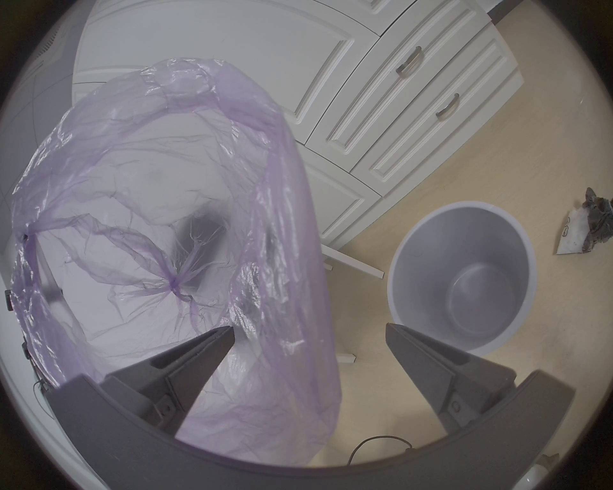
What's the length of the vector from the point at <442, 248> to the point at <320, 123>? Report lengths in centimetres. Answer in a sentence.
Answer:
Measured in 3D, the distance from the point at <442, 248> to the point at <320, 123> is 46.3 centimeters.
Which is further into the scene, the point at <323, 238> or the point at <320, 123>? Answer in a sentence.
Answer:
Comparing how far the point at <323, 238> and the point at <320, 123> are from the camera, the farther is the point at <323, 238>.
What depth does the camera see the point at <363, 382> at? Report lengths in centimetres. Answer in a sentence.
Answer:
From the viewpoint of this photo, the point at <363, 382> is 44.7 centimeters away.
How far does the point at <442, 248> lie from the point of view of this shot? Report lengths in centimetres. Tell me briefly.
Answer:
The camera depth at the point at <442, 248> is 27.6 centimeters.
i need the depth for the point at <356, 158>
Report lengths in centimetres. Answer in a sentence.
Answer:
From the viewpoint of this photo, the point at <356, 158> is 50.6 centimeters away.
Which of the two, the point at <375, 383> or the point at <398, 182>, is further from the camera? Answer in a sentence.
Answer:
Between the point at <375, 383> and the point at <398, 182>, the more distant from the lens is the point at <398, 182>.
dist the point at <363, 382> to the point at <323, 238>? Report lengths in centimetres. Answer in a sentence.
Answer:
Going straight from the point at <363, 382> to the point at <323, 238> covers 65.8 centimeters.
